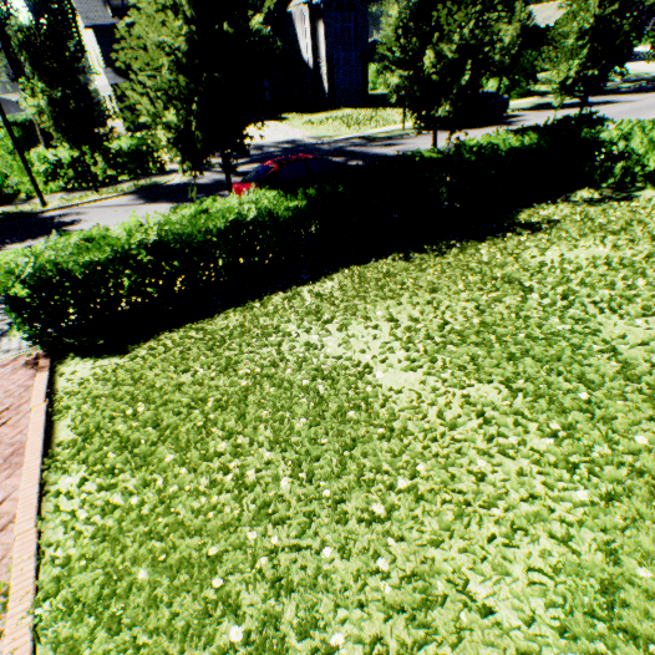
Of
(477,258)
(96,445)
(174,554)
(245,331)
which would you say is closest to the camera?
(174,554)

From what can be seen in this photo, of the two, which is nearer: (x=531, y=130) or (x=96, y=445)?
(x=96, y=445)

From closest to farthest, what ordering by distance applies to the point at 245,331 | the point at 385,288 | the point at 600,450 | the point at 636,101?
the point at 600,450 < the point at 245,331 < the point at 385,288 < the point at 636,101

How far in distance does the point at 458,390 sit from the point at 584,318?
2.31 meters

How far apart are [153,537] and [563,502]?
131 inches

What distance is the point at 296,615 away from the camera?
263 centimetres

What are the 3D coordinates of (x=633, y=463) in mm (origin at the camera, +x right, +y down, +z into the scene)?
(2387, 1079, 3222)

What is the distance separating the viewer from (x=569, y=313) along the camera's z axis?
574 cm

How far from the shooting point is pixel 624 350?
4.71 metres

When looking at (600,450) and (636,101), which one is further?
(636,101)

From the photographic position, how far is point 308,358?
5531mm

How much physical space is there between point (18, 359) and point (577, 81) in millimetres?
19559

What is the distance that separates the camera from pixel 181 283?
782cm

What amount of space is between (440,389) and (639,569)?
2378 millimetres

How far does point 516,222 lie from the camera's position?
393 inches

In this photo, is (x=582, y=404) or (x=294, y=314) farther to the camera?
(x=294, y=314)

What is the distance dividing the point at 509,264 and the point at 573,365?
133 inches

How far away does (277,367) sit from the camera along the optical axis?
17.8 ft

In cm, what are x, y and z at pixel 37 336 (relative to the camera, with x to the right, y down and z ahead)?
(-529, 18, 699)

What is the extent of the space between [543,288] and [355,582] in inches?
216

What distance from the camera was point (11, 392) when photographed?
601 cm

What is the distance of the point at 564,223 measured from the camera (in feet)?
30.7

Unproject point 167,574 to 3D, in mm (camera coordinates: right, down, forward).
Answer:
(-1250, 1930, 2964)
